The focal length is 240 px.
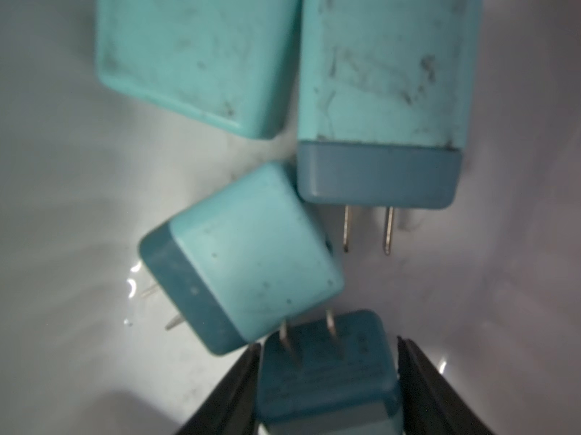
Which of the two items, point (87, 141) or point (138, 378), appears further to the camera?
point (138, 378)

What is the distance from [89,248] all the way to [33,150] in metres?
0.032

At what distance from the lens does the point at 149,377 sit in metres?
0.118

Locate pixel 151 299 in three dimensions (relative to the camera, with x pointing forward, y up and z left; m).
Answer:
(0.107, -0.031, 0.056)

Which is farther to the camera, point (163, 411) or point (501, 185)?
point (163, 411)

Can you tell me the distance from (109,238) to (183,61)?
2.57 inches

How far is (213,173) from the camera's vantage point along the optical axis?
3.45 inches

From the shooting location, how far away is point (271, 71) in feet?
0.202

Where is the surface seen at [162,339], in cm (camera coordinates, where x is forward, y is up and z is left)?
(11.2, -4.9, 5.4)

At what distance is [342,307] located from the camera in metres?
0.102

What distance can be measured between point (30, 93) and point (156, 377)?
0.356 feet

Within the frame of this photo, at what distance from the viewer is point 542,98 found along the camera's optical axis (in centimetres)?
7.2

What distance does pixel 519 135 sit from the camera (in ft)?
0.250

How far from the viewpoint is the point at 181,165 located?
0.087m

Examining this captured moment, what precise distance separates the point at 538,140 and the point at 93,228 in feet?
0.514

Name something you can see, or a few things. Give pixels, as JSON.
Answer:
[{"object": "teal plug", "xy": [341, 380]}]

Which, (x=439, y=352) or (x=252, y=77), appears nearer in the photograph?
(x=252, y=77)

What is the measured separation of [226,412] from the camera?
70 mm
